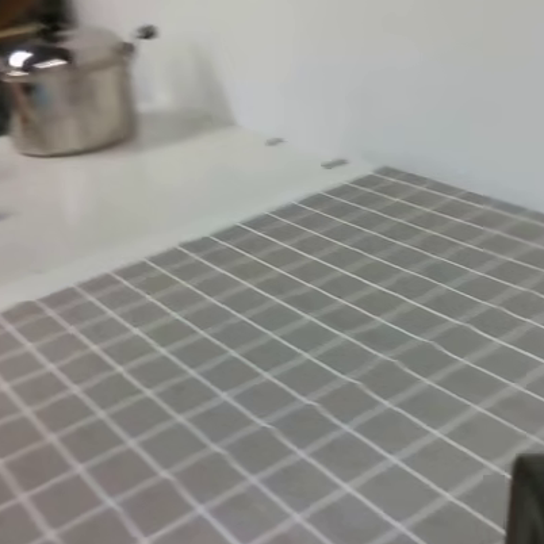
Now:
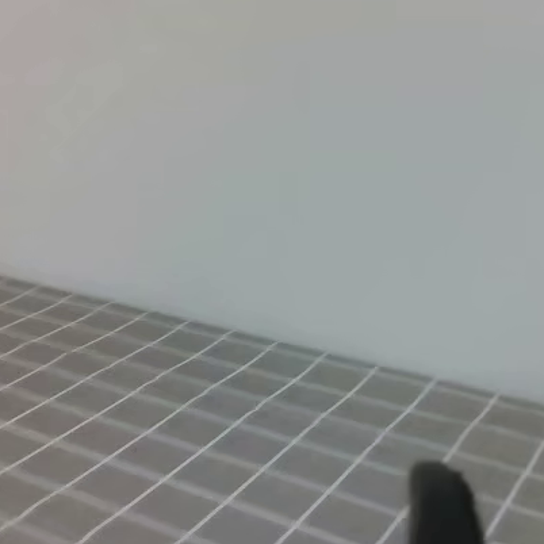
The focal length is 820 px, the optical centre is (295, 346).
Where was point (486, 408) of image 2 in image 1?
out of view
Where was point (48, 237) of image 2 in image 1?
[509, 153]
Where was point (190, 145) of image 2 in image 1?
out of view
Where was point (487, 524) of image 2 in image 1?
out of view
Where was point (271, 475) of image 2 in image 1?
out of view
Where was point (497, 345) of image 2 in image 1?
out of view
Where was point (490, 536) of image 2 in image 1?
out of view
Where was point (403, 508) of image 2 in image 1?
out of view
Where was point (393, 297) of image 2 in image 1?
out of view
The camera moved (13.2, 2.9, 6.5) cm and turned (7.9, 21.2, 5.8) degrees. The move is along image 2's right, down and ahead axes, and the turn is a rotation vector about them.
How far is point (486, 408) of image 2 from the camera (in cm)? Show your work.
In image 1: out of view, so can't triangulate
Depth ~ 61.5 cm
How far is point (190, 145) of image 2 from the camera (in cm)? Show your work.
In image 1: out of view, so can't triangulate
Depth ~ 70.9 cm
